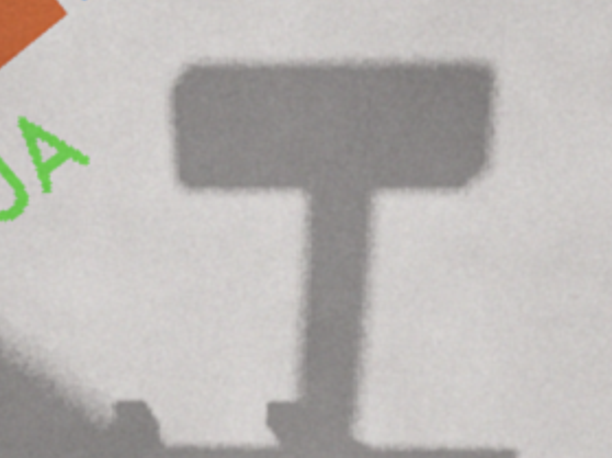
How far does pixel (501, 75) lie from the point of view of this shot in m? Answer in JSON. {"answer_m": 0.150}
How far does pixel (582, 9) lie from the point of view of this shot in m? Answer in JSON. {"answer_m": 0.148}
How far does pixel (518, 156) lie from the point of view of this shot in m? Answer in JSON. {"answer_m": 0.157}
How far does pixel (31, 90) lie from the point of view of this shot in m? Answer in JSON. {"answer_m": 0.141}
